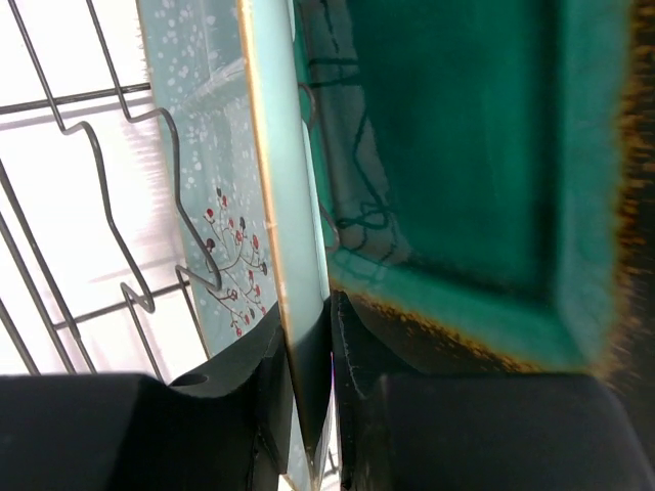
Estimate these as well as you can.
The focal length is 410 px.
**Question:** Tell me the distance from the viewpoint to the spot at (549, 236). Report lengths in mm. Leave out the unit.
**Answer:** 118

**Question:** At what distance from the camera does the spot at (595, 246) appear? Report lengths in mm. Leave out the unit.
**Answer:** 105

**Question:** How far off is the spot at (558, 304) from whoever took this picture? Report lengths in mm. Leave out the unit.
**Answer:** 122

**Question:** I want to know how far the spot at (501, 248) is from the camera. Report lengths in mm. Leave out the unit.
**Answer:** 135

**Question:** Am I right that the spot at (514, 120) is closer to the camera than the spot at (418, 318), or not? Return a boolean.
**Answer:** True

